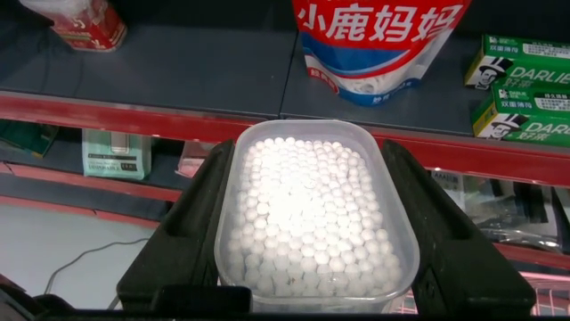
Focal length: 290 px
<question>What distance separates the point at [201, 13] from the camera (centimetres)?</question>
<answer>39.9 cm</answer>
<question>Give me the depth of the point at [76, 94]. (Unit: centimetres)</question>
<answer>36.5 cm</answer>
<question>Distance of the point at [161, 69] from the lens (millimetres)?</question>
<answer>365 mm</answer>
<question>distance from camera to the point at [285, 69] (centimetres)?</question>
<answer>34.1 cm</answer>
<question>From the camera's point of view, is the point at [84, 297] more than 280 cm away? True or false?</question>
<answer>False</answer>
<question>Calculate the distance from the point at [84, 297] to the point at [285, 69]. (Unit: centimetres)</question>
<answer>133.1 cm</answer>
